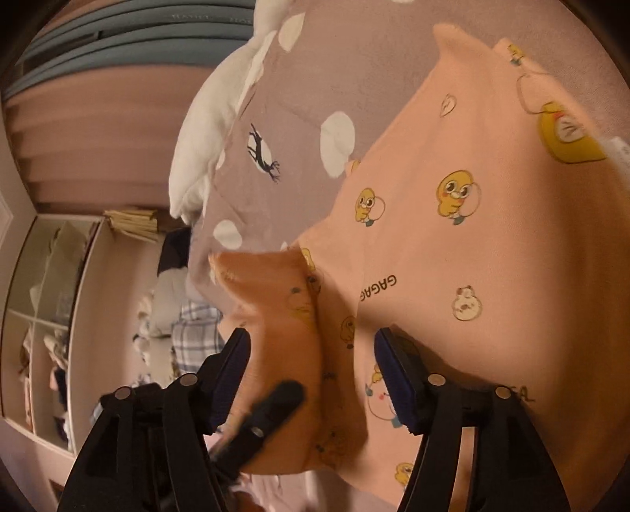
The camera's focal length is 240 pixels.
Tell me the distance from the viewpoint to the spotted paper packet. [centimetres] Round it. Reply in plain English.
I can't find the spotted paper packet in this picture.
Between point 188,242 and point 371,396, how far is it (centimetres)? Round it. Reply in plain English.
Somewhere around 144 centimeters.
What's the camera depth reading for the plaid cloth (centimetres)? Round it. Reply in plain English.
About 90 centimeters from the camera.
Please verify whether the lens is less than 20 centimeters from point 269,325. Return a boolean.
true
